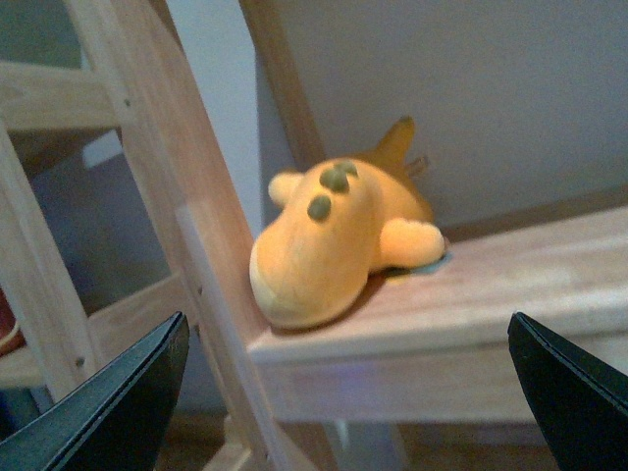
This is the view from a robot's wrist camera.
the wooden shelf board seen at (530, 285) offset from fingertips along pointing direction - 5.8 inches
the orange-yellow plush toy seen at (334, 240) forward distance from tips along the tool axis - 7.0 inches
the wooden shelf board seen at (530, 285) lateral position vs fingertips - right 5.7 inches
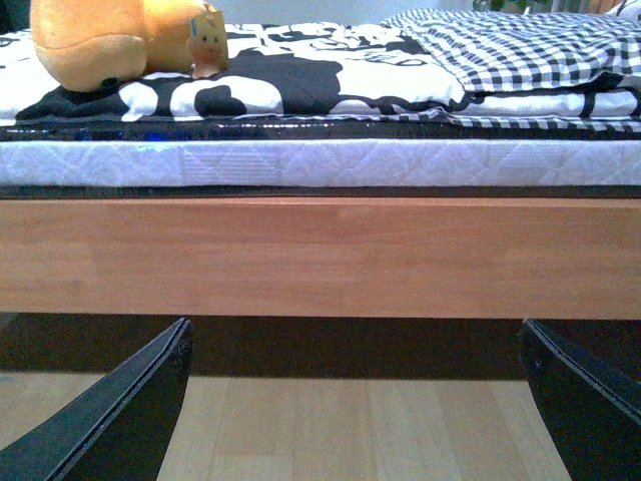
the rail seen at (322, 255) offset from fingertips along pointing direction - 13.2 inches
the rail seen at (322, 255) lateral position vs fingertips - left 0.3 inches
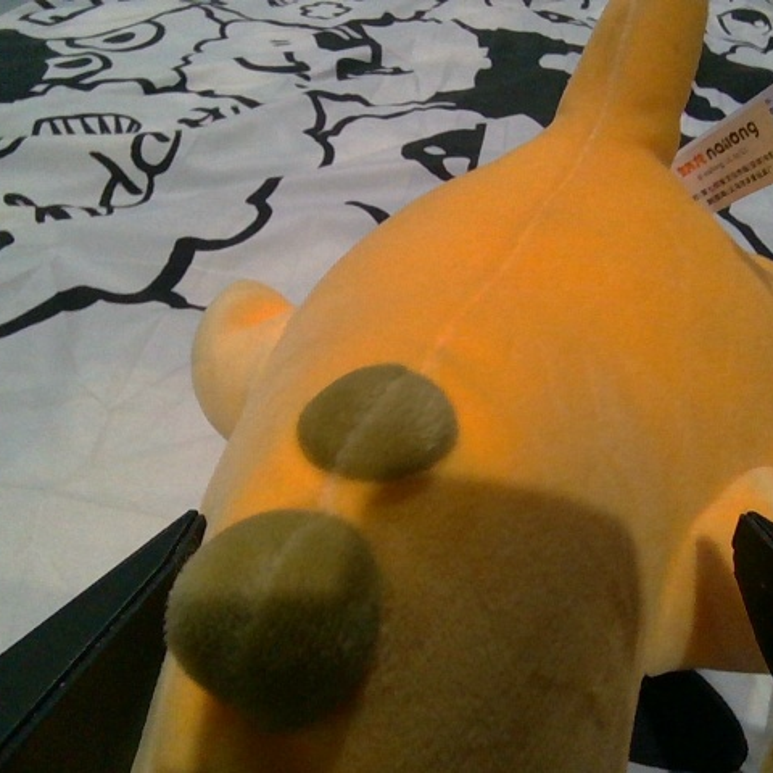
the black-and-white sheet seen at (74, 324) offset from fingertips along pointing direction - 7.8 inches
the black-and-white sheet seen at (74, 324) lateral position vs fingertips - left 6.6 inches
